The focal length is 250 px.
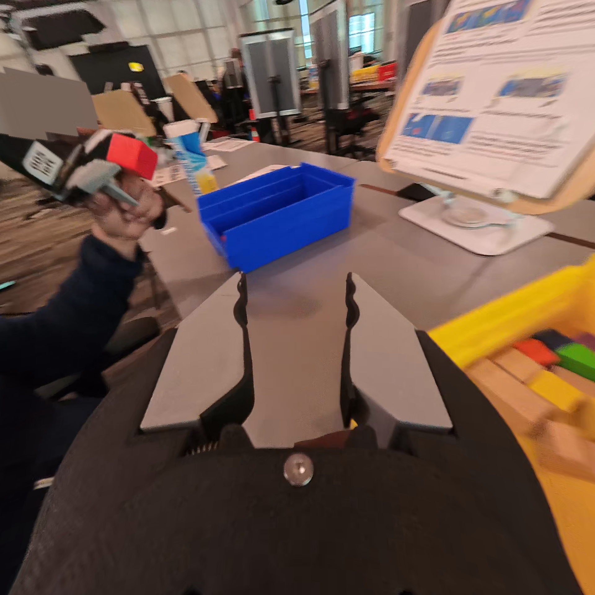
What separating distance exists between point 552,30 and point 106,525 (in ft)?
1.840

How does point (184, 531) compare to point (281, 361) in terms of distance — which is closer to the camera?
point (184, 531)

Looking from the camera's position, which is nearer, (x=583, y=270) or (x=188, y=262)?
(x=583, y=270)

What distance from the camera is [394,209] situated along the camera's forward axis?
1.938 feet

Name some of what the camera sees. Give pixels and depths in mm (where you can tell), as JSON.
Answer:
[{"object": "yellow plastic bin", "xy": [515, 315], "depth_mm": 244}, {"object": "blue plastic box", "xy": [277, 209]}]

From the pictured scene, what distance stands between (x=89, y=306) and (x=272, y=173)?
1.534 feet

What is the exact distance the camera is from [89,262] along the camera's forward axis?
1.247ft

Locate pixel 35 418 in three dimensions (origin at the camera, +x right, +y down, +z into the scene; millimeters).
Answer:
(-299, 137, 284)

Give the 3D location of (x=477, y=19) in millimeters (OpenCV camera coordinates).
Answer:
(264, -407, 366)

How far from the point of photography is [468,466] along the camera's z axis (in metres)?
0.054

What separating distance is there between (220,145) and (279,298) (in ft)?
4.748

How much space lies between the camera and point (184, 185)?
1.008 metres

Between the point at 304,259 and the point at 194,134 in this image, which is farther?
the point at 194,134

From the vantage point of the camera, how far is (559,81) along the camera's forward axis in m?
0.297

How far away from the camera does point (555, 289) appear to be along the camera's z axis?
9.74 inches

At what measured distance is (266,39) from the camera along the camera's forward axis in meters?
1.113

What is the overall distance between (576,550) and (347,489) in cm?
27.3

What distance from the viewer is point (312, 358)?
13.05 inches
